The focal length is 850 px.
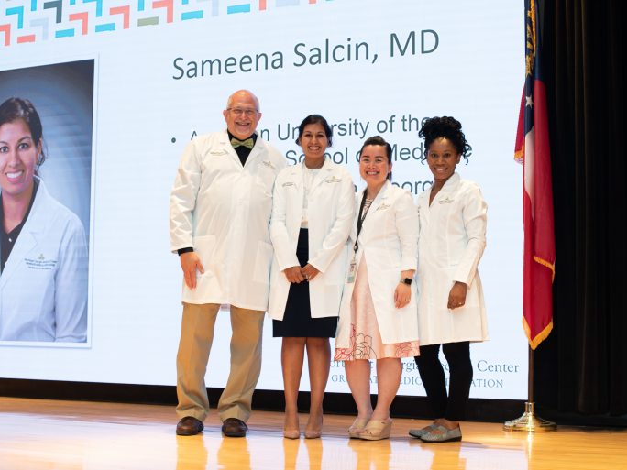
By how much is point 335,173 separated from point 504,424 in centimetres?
160

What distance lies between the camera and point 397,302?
11.8 feet

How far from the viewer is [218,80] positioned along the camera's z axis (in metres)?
5.27

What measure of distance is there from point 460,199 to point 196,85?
2.30 metres

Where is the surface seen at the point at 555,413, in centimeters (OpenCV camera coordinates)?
(128, 95, 449)

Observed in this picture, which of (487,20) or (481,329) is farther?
(487,20)

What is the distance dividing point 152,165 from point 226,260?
184 centimetres

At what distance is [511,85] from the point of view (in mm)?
4551

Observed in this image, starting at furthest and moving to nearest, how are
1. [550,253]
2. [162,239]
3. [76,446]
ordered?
[162,239], [550,253], [76,446]

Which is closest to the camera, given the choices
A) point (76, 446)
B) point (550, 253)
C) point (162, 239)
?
point (76, 446)

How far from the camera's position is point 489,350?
4455 mm

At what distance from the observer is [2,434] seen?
3.72 m

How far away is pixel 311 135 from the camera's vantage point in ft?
12.1

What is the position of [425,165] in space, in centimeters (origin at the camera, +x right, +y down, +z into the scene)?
(62, -39, 469)

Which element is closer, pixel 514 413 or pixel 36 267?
pixel 514 413

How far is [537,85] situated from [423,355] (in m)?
1.61

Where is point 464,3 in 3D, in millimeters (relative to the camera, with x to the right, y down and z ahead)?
(835, -1284, 4690)

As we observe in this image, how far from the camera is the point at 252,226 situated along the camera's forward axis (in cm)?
377

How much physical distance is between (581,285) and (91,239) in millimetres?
3048

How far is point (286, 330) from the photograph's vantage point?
3.64 meters

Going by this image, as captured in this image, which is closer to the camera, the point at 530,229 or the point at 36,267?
the point at 530,229

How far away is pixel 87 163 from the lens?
5.55 m

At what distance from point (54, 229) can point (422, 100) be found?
2.57 metres
